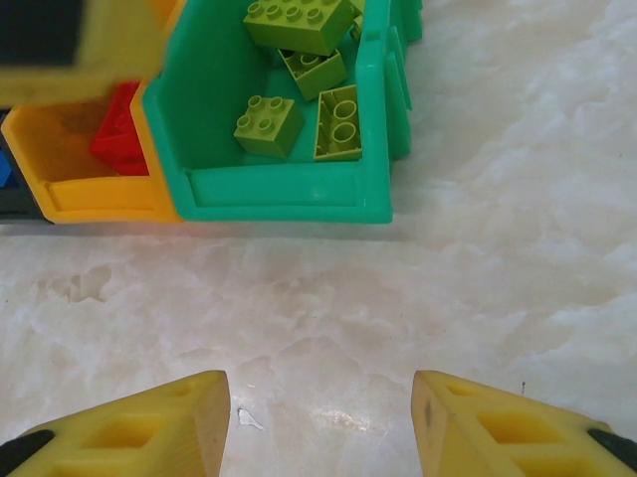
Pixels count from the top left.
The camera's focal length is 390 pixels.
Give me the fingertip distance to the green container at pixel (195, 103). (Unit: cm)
approx. 17.8 centimeters

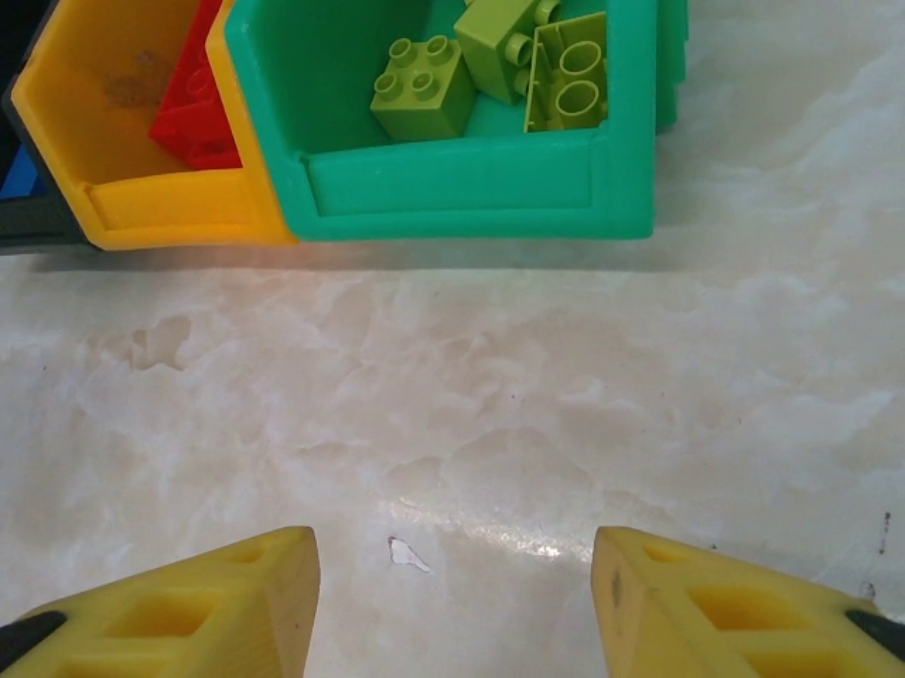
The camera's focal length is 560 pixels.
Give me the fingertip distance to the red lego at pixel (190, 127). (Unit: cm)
approx. 21.2 centimeters

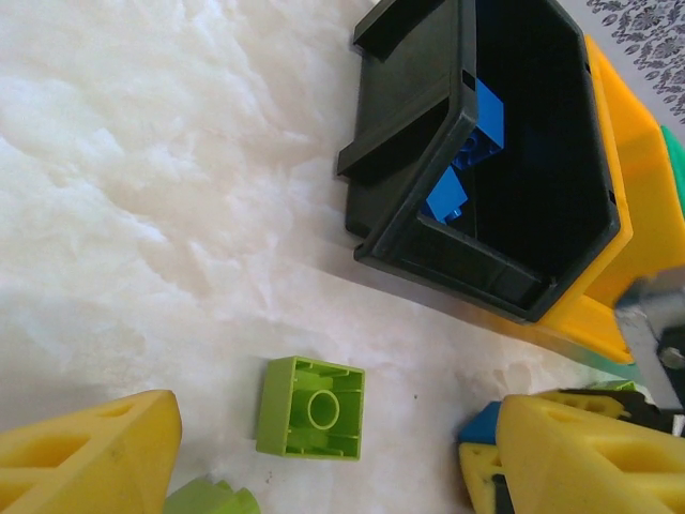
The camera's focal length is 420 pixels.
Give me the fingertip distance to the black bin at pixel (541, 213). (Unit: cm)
approx. 19.3 centimeters

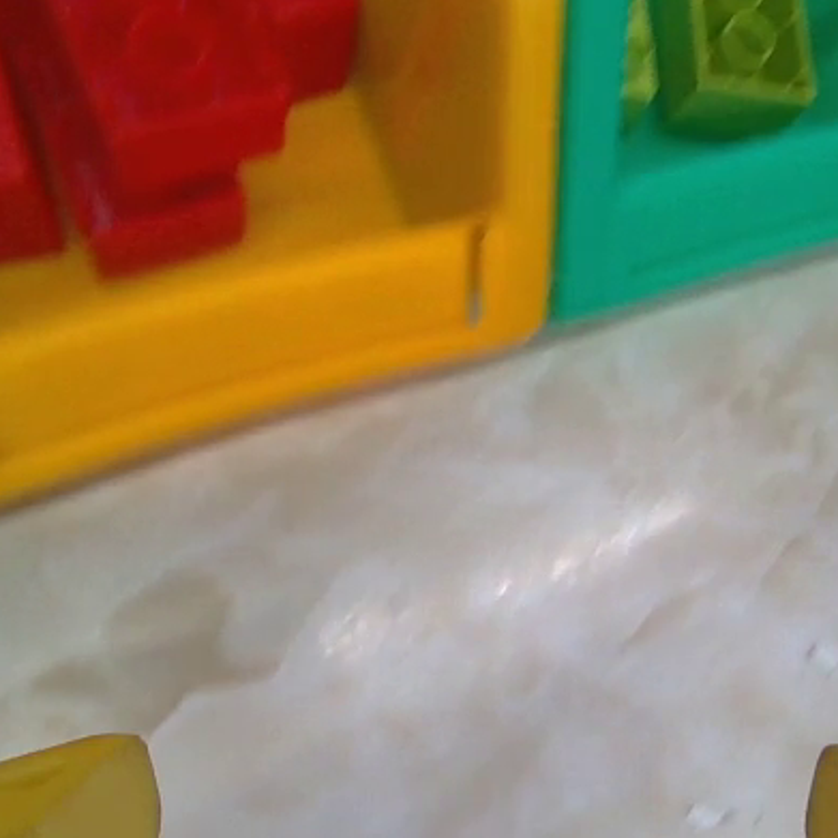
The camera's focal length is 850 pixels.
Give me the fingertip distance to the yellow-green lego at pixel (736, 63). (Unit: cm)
approx. 18.8 centimeters

